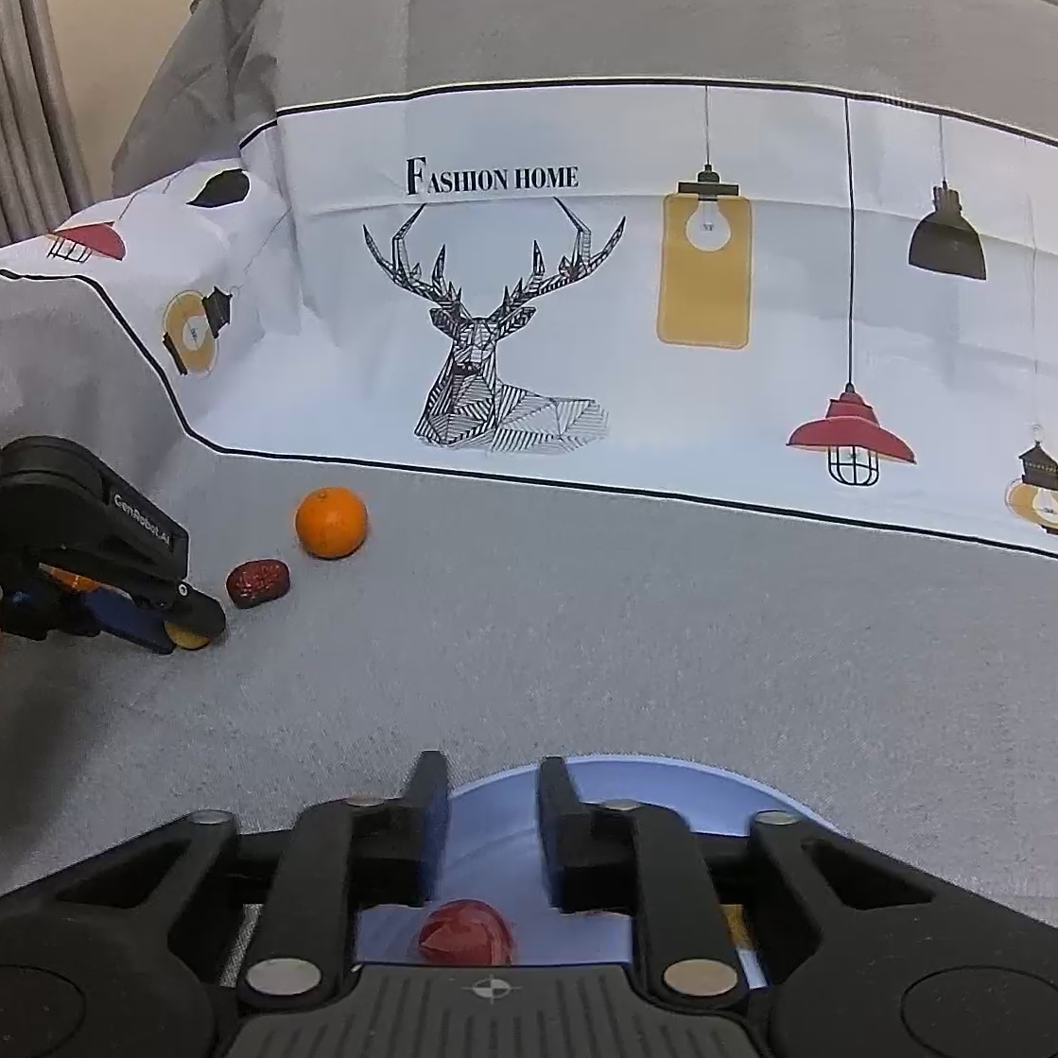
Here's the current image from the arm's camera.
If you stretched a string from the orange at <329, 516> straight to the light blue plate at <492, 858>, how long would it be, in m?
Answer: 0.198 m
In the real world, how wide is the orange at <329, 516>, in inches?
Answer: About 1.5 in.
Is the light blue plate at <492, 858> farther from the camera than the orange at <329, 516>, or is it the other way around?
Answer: That would be the orange.
